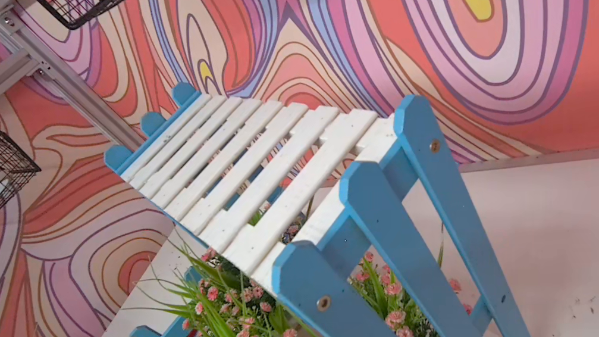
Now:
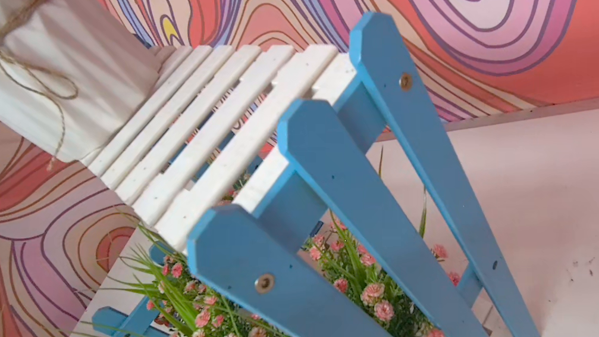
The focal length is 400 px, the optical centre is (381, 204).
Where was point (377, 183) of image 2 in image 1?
[410, 226]
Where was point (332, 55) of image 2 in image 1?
[373, 119]
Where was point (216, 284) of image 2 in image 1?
[291, 302]
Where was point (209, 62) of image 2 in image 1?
[260, 114]
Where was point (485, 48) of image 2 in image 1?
[495, 100]
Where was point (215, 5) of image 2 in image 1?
[250, 53]
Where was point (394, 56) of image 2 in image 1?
[427, 128]
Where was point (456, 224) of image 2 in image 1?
[470, 261]
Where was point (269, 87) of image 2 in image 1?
[318, 142]
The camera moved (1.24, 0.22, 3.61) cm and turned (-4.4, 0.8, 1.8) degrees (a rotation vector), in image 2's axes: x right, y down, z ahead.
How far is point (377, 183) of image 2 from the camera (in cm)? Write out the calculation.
Same point in image 1: (410, 226)
Lens distortion: small
Without the rotation = (410, 226) rotated by (4.4, -0.8, -1.8) degrees = (405, 194)
Disparity in x = 405 - 377 = 28 px
Pixels from centre = 405 - 381 = 24 px
Depth = (focal length · move right - pixels from centre · move ahead) / disparity = (400 · 1.24 - 24 · 3.61) / 28 = (496 - 86.64) / 28 = 409.36 / 28 = 14.6 cm
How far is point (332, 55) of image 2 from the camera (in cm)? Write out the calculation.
Same point in image 1: (373, 119)
Lens distortion: small, but non-square pixels can throw off triangulation
Estimated depth ≈ 17.8 cm
